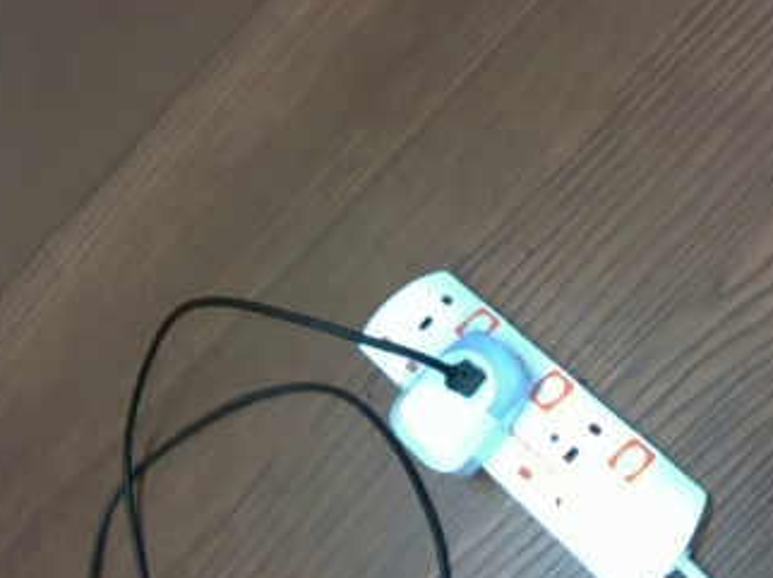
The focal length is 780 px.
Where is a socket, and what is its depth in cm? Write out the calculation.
Position in the image: (584, 471)
Edges: (492, 474), (580, 382)
Size in the image = sqrt((580 - 492)^2 + (474 - 382)^2) = 127 px
Actual size ≈ 6.5 cm
Depth = focal length * actual size / size in the image = 780 * 6.5 / 127 = 39.9 cm
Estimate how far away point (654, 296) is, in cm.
41.7
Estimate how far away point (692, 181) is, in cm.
42.3
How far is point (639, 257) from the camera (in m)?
0.424
